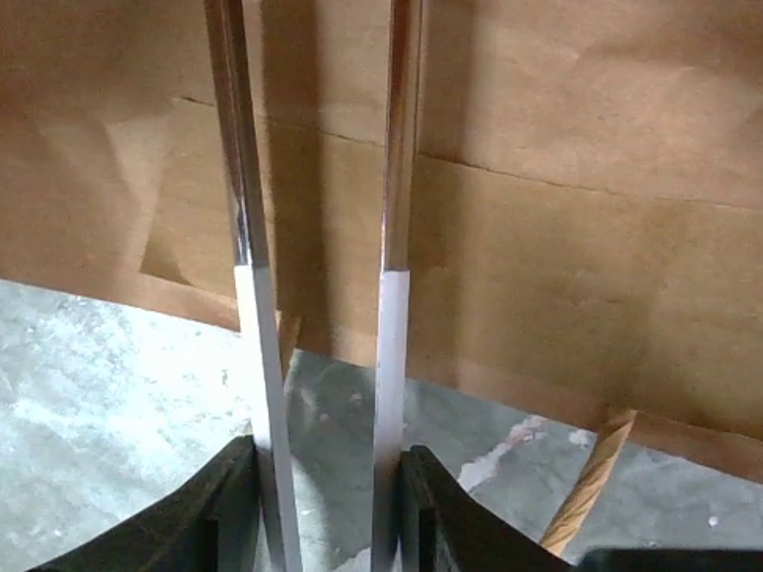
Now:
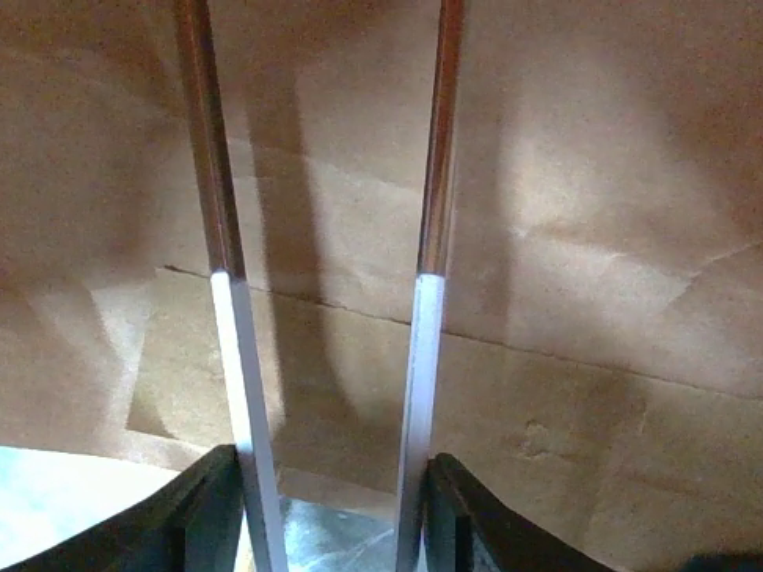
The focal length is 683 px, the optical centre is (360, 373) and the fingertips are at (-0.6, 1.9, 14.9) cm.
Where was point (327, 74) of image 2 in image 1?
out of view
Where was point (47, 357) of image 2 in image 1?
[61, 192]
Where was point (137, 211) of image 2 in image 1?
[149, 32]
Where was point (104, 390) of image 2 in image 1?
[120, 232]
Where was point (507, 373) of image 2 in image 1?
[552, 213]
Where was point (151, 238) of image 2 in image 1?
[166, 67]
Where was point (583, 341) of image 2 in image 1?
[640, 171]
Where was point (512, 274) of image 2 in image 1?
[561, 102]
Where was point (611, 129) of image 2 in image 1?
out of view
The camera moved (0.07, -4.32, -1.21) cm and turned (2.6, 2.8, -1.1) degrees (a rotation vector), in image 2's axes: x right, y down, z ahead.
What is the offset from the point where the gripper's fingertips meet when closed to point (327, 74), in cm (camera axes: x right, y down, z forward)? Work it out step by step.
Match in image 1: out of view, so can't triangulate
Estimated depth ≈ 15.8 cm
Right of the camera = (x - centre x) × depth / focal length = (327 - 360) × 15.8 / 683 = -0.8 cm
Down from the camera = (y - centre y) × depth / focal length = (74 - 373) × 15.8 / 683 = -6.9 cm
Offset = (right, down, depth) - fingertips = (-0.8, -6.9, 15.8) - (-0.6, 1.9, 14.9) = (-0.2, -8.8, 0.9) cm
Would the fingertips close on that exact spot? no
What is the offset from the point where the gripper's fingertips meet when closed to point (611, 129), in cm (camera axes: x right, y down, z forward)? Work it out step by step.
Match in image 1: out of view, so can't triangulate
Estimated depth ≈ 15.3 cm
Right of the camera = (x - centre x) × depth / focal length = (611 - 360) × 15.3 / 683 = 5.6 cm
Down from the camera = (y - centre y) × depth / focal length = (129 - 373) × 15.3 / 683 = -5.5 cm
Offset = (right, down, depth) - fingertips = (5.6, -5.5, 15.3) - (-0.6, 1.9, 14.9) = (6.2, -7.4, 0.4) cm
Would the fingertips close on that exact spot? no
